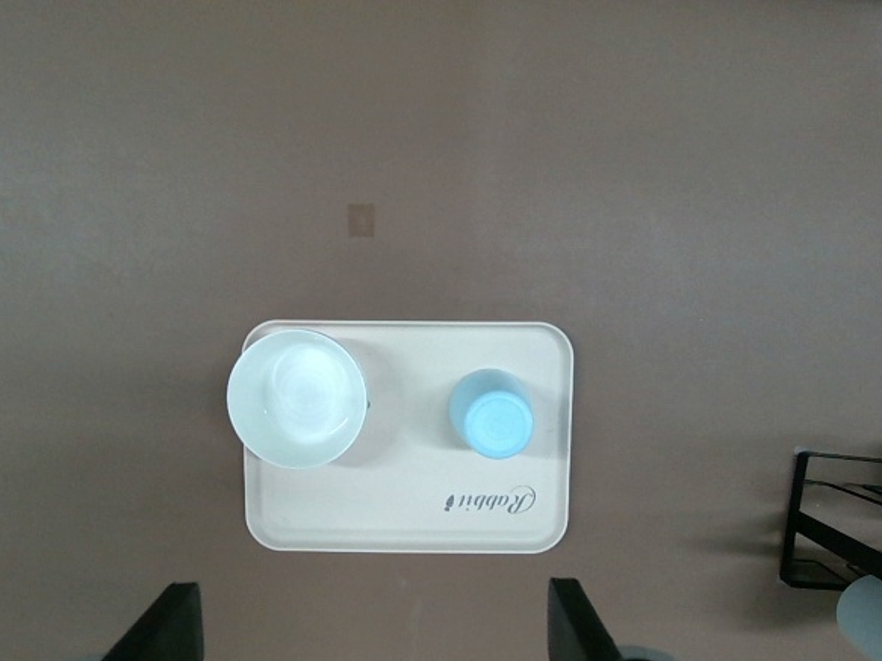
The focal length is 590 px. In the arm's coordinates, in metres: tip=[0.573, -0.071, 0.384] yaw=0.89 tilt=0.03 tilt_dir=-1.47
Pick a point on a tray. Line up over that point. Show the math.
Tray: pixel (375, 515)
Where the gripper would land: (414, 389)
Gap right in the image ≈ -0.040 m
Gap up in the image ≈ -0.122 m
Image right, in the arm's axes = (cos(yaw), sin(yaw)) = (cos(0.89), sin(0.89)) = (0.629, 0.777)
Image up, in the arm's axes = (-sin(yaw), cos(yaw)) = (-0.777, 0.629)
Move = gap right · image right + gap up · image up = -0.040 · (0.629, 0.777) + (-0.122) · (-0.777, 0.629) = (0.070, -0.108) m
Target = tip + move = (0.573, -0.071) + (0.070, -0.108) = (0.643, -0.179) m
Distance to move = √(0.070² + (-0.108)²) = 0.129 m
Lined up already (within 0.02 m)? 0.129 ≥ 0.02, so no
